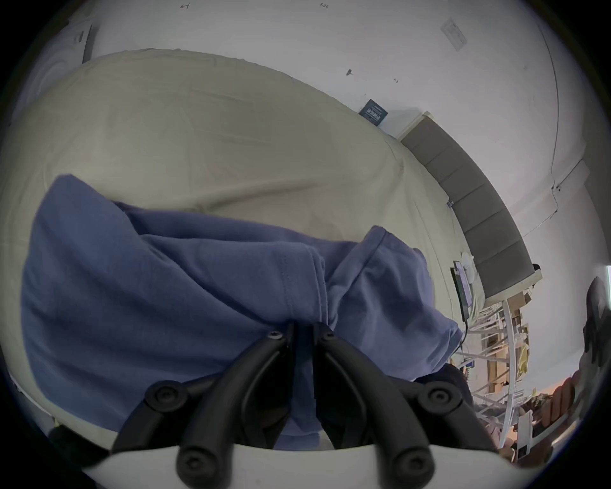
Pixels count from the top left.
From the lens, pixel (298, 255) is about 5 inches away.
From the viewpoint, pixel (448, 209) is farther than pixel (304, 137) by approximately 16 inches.
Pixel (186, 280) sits 4 inches from the camera.
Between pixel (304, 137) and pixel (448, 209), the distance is 31 inches.
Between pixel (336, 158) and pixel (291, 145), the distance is 4 inches.
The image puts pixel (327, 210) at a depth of 8 inches.
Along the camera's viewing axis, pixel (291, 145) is 9 inches out.
